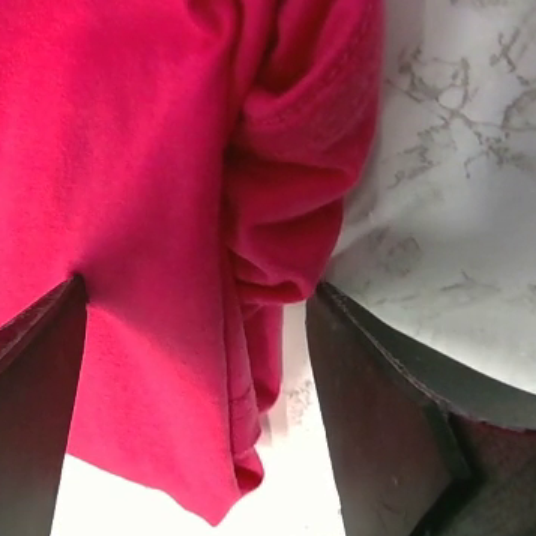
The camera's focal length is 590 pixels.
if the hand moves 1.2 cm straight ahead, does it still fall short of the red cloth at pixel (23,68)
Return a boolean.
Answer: True
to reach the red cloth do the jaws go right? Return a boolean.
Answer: False
